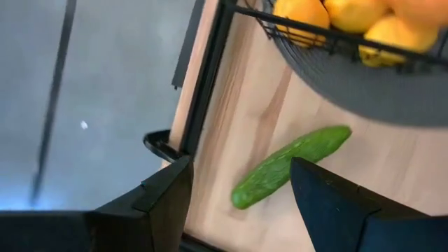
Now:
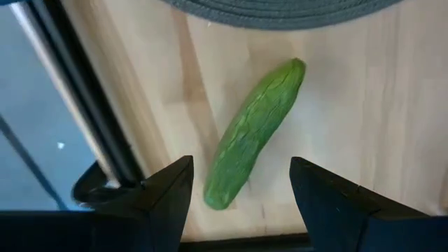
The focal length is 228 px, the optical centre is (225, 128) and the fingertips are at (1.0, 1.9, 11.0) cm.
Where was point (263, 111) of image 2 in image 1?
[314, 145]
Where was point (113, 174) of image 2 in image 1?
[179, 142]
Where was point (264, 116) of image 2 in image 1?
[312, 148]
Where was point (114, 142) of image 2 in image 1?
[198, 121]
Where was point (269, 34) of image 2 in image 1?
[333, 107]
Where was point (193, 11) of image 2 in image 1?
[298, 73]
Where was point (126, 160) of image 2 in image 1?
[195, 137]
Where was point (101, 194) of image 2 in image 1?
[162, 148]
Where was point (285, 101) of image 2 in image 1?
[330, 145]
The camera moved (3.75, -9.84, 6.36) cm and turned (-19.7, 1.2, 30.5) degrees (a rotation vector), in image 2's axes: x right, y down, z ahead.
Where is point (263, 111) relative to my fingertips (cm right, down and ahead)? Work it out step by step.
Same point in image 1: (314, 145)
Lens distortion: small
Without the rotation = (314, 145) rotated by (19.7, -1.2, -30.5) degrees = (289, 19)
Shift in y = 19 - 111 = -92 px
Pixels from centre = 19 - 128 = -109 px
Depth = (focal length * move down - pixels from centre * move ahead) / shift = (228 * (-9.84) - (-109) * 6.36) / (-92) = (-2243.52 - (-693.24)) / (-92) = -1550.28 / (-92) = 16.9 cm
Right of the camera = (x - centre x) * depth / focal length = (263 - 225) * 16.9 / 228 = 2.8 cm
Down from the camera = (y - centre y) * depth / focal length = (111 - 128) * 16.9 / 228 = -1.3 cm
From the fingertips = (right, down, depth) - fingertips = (2.8, -1.3, 16.9) - (1.0, 1.9, 11.0) = (1.8, -3.2, 5.9) cm
Between the fingers? no
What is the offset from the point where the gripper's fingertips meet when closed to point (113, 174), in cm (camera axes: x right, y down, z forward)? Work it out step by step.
Same point in image 1: (179, 142)
Lens distortion: small
Without the rotation = (179, 142) rotated by (19.7, -1.2, -30.5) degrees = (166, 89)
Shift in y = 89 - 174 = -85 px
Pixels from centre = 89 - 128 = -39 px
Depth = (focal length * move down - pixels from centre * move ahead) / shift = (228 * (-9.84) - (-39) * 6.36) / (-85) = (-2243.52 - (-248.04)) / (-85) = -1995.48 / (-85) = 23.5 cm
Right of the camera ≈ -11.8 cm
Down from the camera ≈ 4.8 cm
From the fingertips = (right, down, depth) - fingertips = (-11.8, 4.8, 23.5) - (1.0, 1.9, 11.0) = (-12.8, 2.9, 12.5) cm
Between the fingers? no
